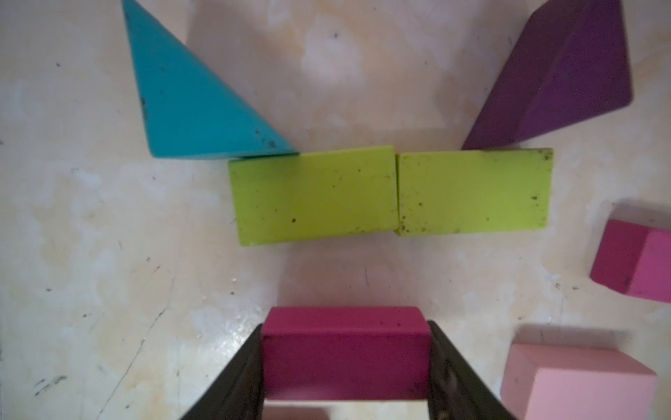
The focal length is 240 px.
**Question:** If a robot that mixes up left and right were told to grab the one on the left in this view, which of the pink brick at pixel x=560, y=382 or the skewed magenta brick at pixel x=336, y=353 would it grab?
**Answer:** the pink brick

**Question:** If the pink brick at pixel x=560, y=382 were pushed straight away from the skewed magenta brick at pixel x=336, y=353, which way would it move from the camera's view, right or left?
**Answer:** right

